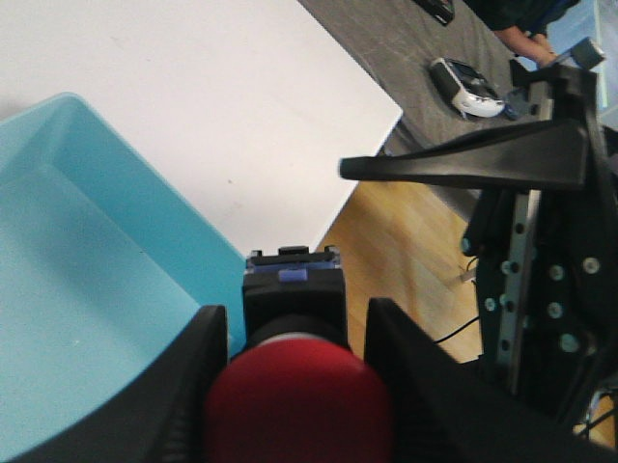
Input: Work out how far the spot at x=46, y=377 is from the camera's viewpoint. Report lengths in centimetres. Round it. Tell me briefly.
Output: 39 cm or so.
Input: Between the spot at x=197, y=34 and the spot at x=238, y=217, what's the distance in centimetres? Round it. Tell me briefly.
Output: approx 29 cm
Input: What depth would a depth sensor at the camera report for the spot at x=536, y=245 in centimetres? Round it. Tell me briefly.
Output: About 18 cm from the camera.
Input: Looking at this photo, what's the depth of the spot at x=171, y=99 in centimetres? Round it. Tell me briefly.
Output: Somewhere near 61 cm.
Input: Now find how far the spot at x=323, y=396 is from the spot at x=46, y=377. Report lengths in centimetres. Round it. Tell me briefly.
Output: About 39 cm.
Input: Determine the distance from the spot at x=322, y=427 to the spot at x=536, y=245. Report lengths in centimetres. Round it. Tell me briefly.
Output: roughly 14 cm
Input: what is distance of the spot at x=322, y=427 to the camera
Report lengths in centimetres. Round it. Tell me briefly.
Output: Approximately 8 cm.
